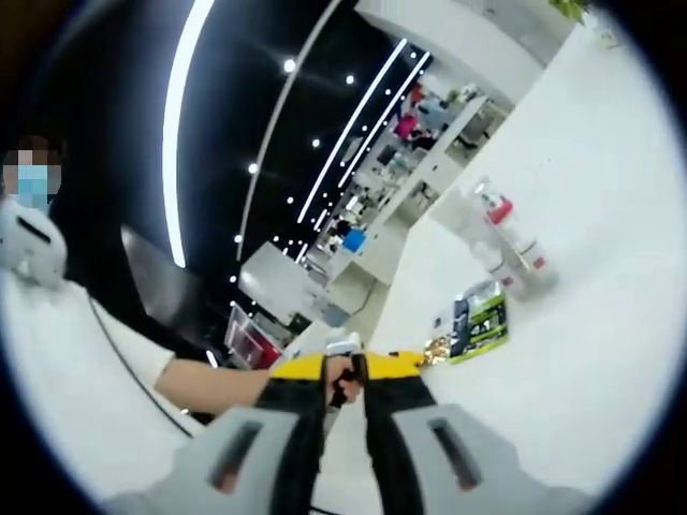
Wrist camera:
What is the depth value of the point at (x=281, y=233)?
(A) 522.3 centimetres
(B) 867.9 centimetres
A
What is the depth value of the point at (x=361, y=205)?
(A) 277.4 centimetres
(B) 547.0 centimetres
B
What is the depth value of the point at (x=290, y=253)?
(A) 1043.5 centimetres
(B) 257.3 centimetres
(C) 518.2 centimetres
C
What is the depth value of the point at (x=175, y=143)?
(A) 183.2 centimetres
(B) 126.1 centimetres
B
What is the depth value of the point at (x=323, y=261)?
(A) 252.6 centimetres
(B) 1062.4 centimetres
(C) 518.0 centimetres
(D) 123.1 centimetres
C
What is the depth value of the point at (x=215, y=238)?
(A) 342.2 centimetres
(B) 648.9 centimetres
A
